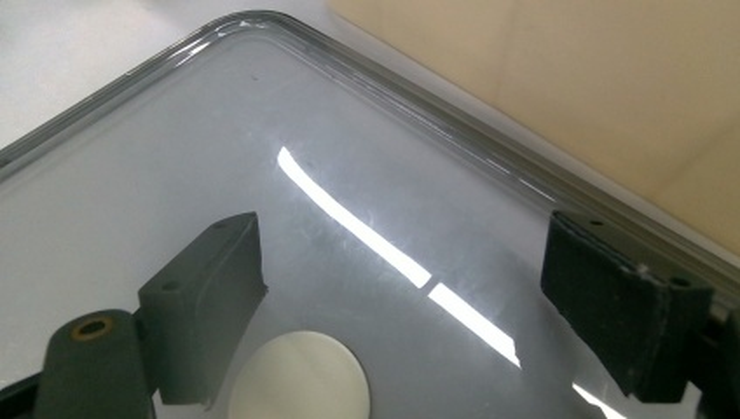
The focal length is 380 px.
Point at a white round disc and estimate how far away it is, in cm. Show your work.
Pixel: (301, 381)
Edge pixels: (239, 375), (363, 375)
Apparent size = 363 - 239 = 124 px
Actual size ≈ 3.4 cm
Depth = focal length × actual size / apparent size = 380 × 3.4 / 124 = 10.4 cm
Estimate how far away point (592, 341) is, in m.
0.074
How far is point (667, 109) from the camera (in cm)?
9.0
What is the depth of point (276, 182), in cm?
13.3
